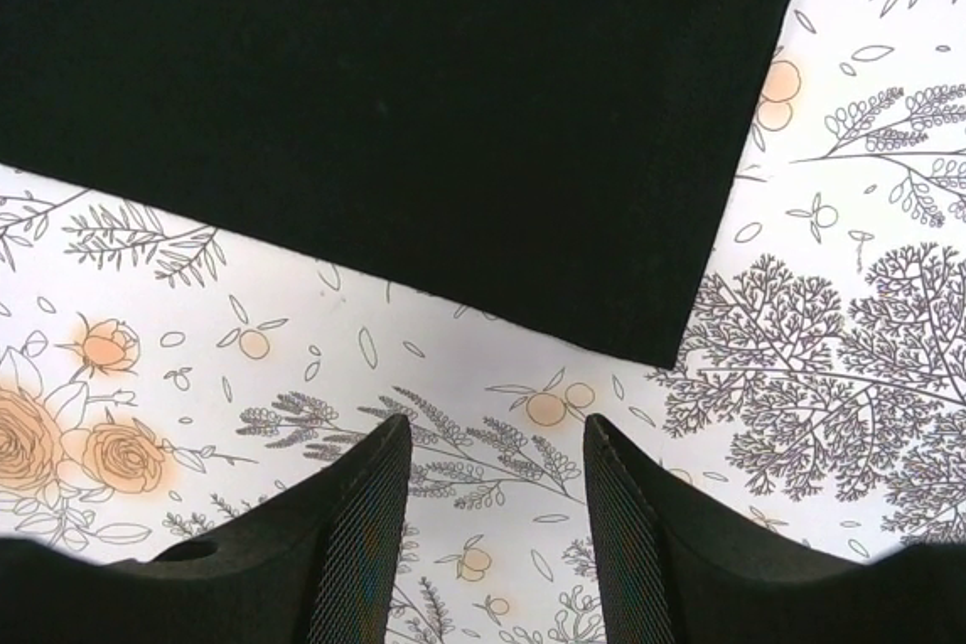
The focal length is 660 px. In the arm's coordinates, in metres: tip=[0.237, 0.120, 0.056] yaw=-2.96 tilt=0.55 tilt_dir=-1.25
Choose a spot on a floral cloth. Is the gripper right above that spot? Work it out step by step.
Floral cloth: pixel (169, 370)
Spot straight below the gripper: (510, 359)
Offset right in the image ≈ -0.105 m
Offset up in the image ≈ -0.007 m
Image right, in the arm's axes = (cos(yaw), sin(yaw)) = (cos(-2.96), sin(-2.96)) = (-0.984, -0.181)
Image up, in the arm's axes = (-sin(yaw), cos(yaw)) = (0.181, -0.984)
Move = offset right * image right + offset up * image up = -0.105 * (-0.984, -0.181) + (-0.007) * (0.181, -0.984) = (0.102, 0.026) m
Target = tip + move = (0.237, 0.120) + (0.102, 0.026) = (0.339, 0.146) m
Distance to move = sqrt(0.102^2 + 0.026^2) = 0.105 m
Lined up (within 0.02 m)? 0.105 >= 0.02, so no
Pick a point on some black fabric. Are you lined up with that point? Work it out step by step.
Black fabric: pixel (494, 122)
Spot straight below the gripper: (510, 359)
Offset right in the image ≈ -0.004 m
Offset up in the image ≈ 0.066 m
Image right, in the arm's axes = (cos(yaw), sin(yaw)) = (cos(-2.96), sin(-2.96)) = (-0.984, -0.181)
Image up, in the arm's axes = (-sin(yaw), cos(yaw)) = (0.181, -0.984)
Move = offset right * image right + offset up * image up = -0.004 * (-0.984, -0.181) + 0.066 * (0.181, -0.984) = (0.016, -0.064) m
Target = tip + move = (0.237, 0.120) + (0.016, -0.064) = (0.253, 0.056) m
Distance to move = sqrt(0.016^2 + (-0.064)^2) = 0.066 m
Lined up (within 0.02 m)? 0.066 >= 0.02, so no
